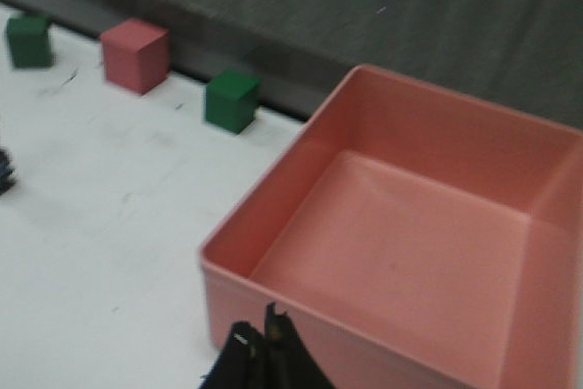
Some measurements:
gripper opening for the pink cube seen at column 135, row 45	8.1 centimetres
